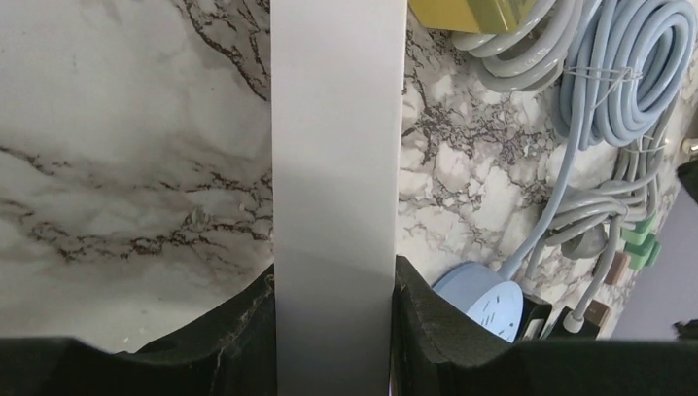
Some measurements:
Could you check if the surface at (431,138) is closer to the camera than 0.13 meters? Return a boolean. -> False
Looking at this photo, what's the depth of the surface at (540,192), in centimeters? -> 32.6 centimeters
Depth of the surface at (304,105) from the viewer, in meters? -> 0.097 meters
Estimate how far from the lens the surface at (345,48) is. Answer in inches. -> 3.7 inches
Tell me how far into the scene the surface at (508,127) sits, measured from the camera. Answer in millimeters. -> 262 millimeters
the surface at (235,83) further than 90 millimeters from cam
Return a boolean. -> True
